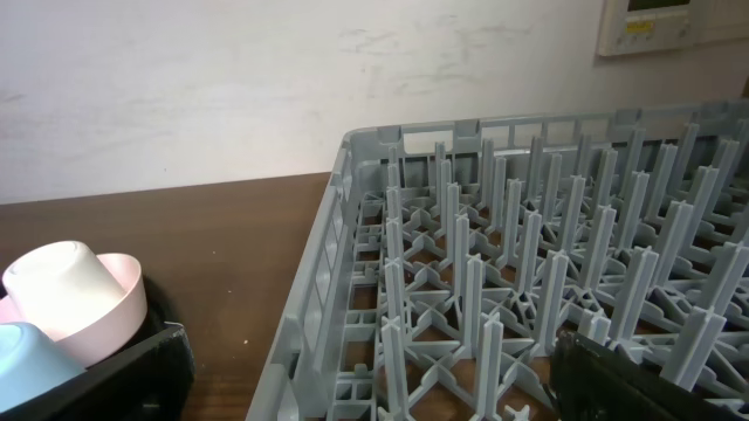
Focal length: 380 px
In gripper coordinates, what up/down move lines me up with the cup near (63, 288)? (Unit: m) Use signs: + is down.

0.109

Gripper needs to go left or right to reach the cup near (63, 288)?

left

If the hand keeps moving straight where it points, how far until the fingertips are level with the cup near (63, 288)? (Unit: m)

0.170

